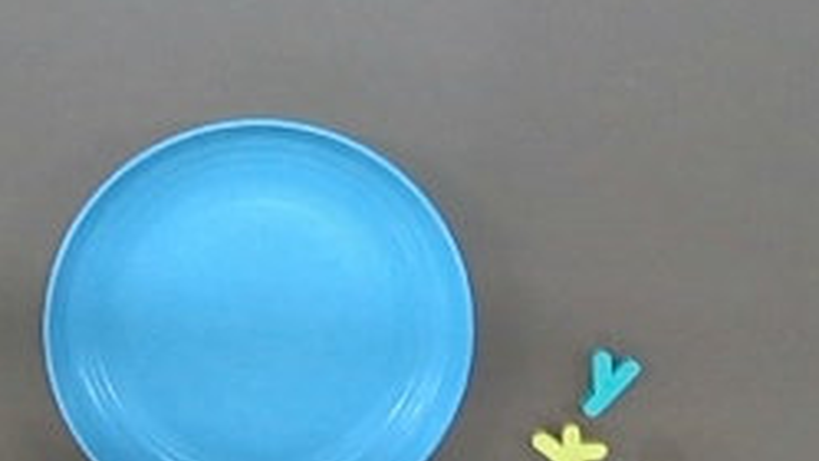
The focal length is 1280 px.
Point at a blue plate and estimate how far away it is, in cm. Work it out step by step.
Pixel: (258, 334)
Edge pixels: (44, 329), (475, 329)
Apparent span = 475 - 44 = 431 px
True span ≈ 19.9 cm
Distance = focal length × true span / apparent span = 1280 × 19.9 / 431 = 59.1 cm
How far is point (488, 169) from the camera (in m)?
0.61
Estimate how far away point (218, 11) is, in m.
0.59
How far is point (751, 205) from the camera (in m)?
0.61
